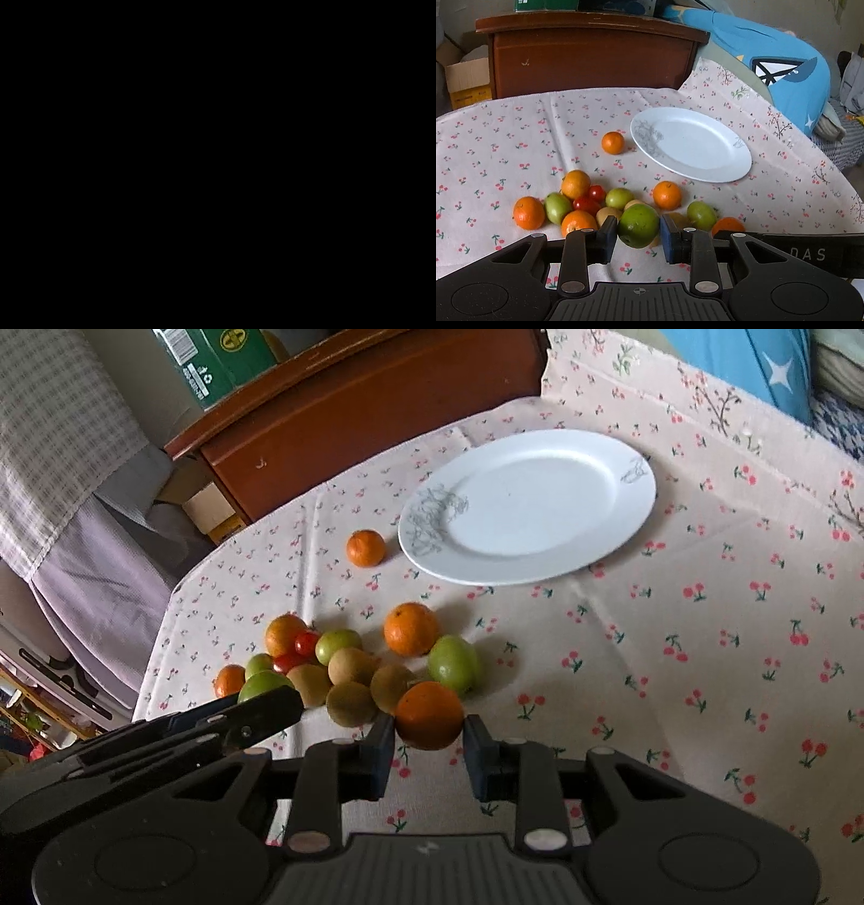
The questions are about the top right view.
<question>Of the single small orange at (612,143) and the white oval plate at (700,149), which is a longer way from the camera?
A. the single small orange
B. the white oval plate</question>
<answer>B</answer>
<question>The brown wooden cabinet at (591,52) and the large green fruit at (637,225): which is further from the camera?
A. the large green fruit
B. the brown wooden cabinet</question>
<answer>B</answer>
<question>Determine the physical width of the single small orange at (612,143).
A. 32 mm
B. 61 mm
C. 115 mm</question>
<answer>A</answer>
